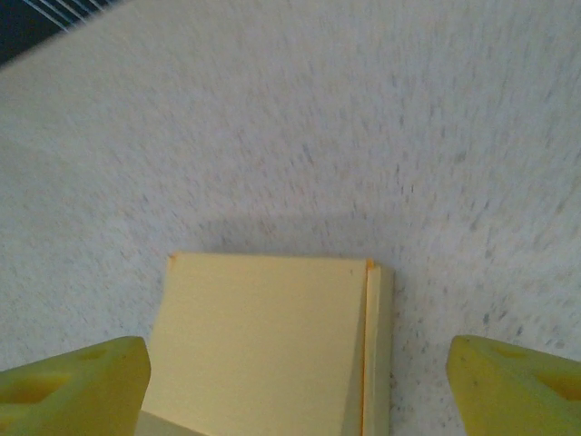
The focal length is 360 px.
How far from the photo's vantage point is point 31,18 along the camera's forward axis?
1.536 ft

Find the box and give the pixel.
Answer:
(263, 345)

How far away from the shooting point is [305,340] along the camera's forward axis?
0.19m

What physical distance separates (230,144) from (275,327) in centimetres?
17.2

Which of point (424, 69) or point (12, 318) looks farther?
point (12, 318)

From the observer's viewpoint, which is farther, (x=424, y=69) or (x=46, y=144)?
(x=46, y=144)

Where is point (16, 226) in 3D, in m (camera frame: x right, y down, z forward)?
(-0.344, 0.006, 0.439)

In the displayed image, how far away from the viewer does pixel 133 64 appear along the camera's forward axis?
1.299 feet

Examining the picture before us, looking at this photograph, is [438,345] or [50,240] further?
[50,240]

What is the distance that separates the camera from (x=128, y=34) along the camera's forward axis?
41.4 cm

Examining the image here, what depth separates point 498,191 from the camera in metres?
0.21

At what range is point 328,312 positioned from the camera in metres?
0.19

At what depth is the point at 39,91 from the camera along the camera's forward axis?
485 mm

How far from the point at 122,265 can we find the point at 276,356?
21.5 centimetres

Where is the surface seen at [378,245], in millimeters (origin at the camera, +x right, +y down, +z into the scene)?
(56, 16, 231)

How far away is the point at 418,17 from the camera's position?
25.1 centimetres

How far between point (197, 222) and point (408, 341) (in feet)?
0.63

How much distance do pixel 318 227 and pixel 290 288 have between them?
0.07 meters
